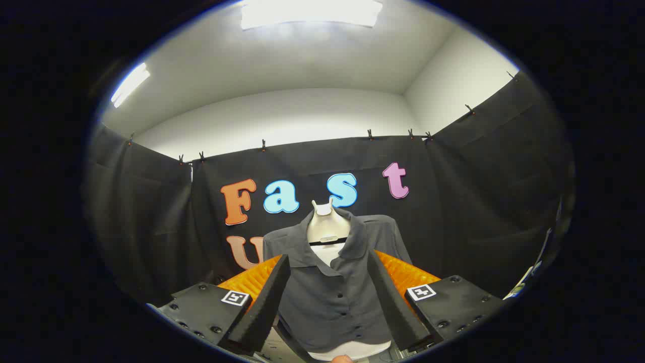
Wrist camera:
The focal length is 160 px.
At what distance from the camera does the white mannequin torso seen at (326,225) appear?

around 45.2 cm

Which of the dark grey button-up shirt seen at (330,302) or pixel (417,242) is the shorter distance from the camera?

the dark grey button-up shirt seen at (330,302)

Camera-wise, pixel (355,143) or pixel (304,265), which is closer?

pixel (304,265)

I'm trying to figure out if pixel (313,113) or pixel (233,202) is closer to the camera. Which?

pixel (233,202)

